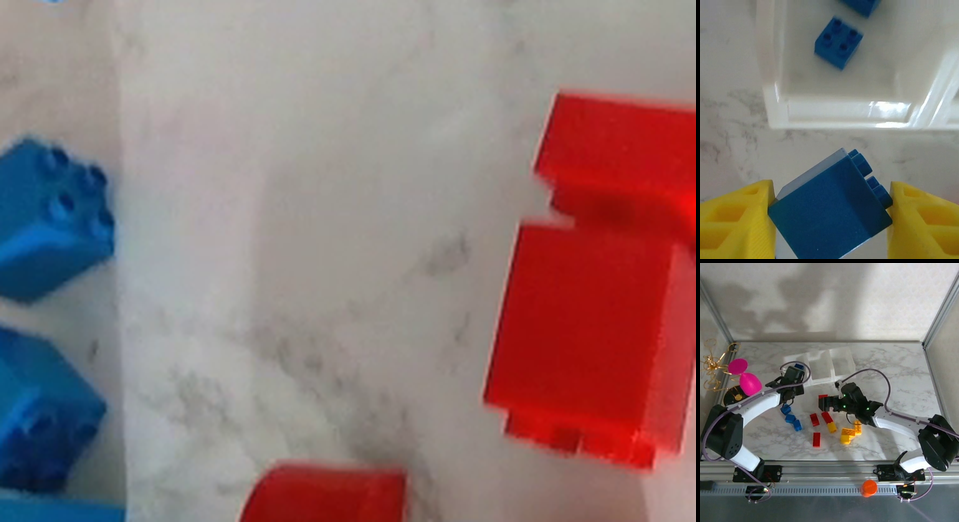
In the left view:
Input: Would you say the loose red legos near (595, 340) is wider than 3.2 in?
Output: no
